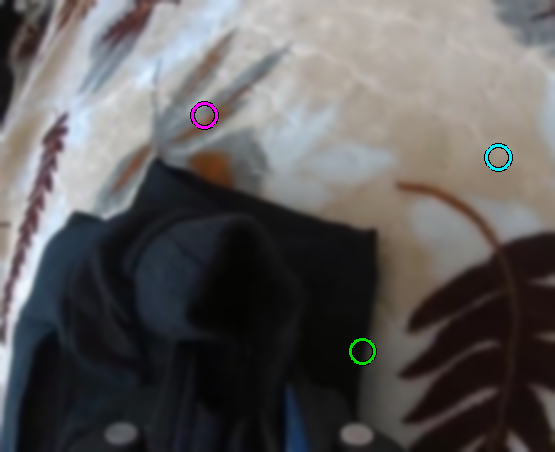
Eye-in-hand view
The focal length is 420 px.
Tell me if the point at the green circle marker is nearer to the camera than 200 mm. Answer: Yes
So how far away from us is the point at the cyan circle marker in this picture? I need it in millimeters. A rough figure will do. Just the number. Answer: 120
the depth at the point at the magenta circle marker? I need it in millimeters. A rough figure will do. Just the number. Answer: 220
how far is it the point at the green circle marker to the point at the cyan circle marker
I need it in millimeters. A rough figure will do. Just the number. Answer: 75
